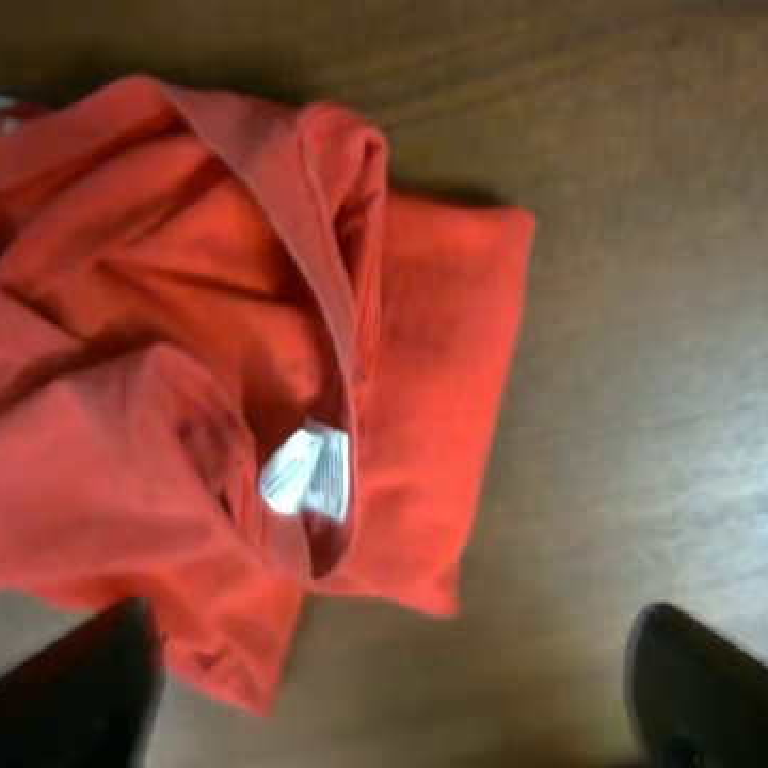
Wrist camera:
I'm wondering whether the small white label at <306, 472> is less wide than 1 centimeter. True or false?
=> False
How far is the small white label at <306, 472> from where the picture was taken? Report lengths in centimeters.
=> About 24 centimeters
